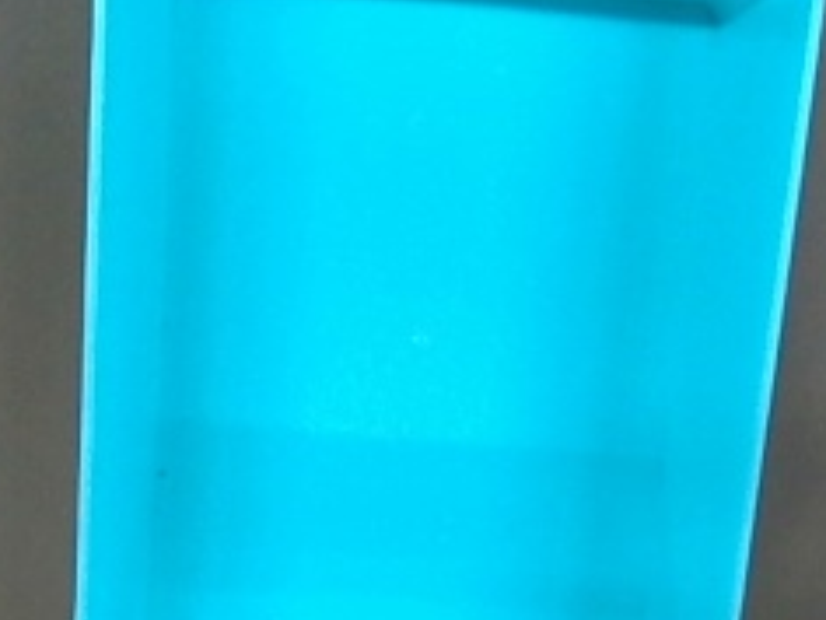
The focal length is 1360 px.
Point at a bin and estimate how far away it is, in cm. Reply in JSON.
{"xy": [117, 387], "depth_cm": 50.3}
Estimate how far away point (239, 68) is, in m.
0.546
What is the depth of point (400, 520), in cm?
58.4
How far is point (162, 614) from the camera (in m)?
0.591
